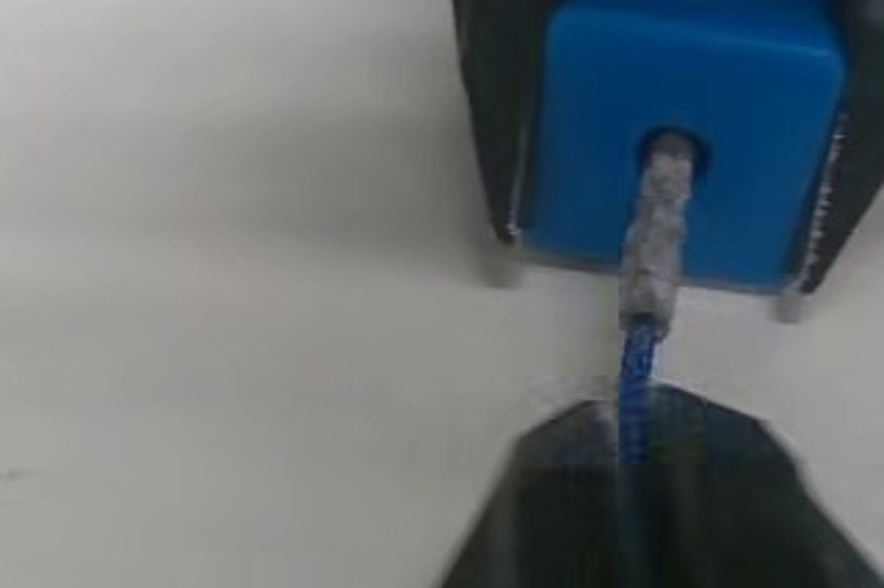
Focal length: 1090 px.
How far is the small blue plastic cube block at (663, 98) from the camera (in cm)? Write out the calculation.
Actual span ≈ 2.9 cm
Edges: (546, 80), (833, 126)
Span in the image = √((833 − 546)² + (126 − 80)²) = 291 px
Distance from the camera = focal length × actual span / span in the image = 1090 × 2.9 / 291 = 10.9 cm
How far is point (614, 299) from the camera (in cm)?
12.1
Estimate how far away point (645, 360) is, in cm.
9.8
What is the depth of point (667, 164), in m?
0.110
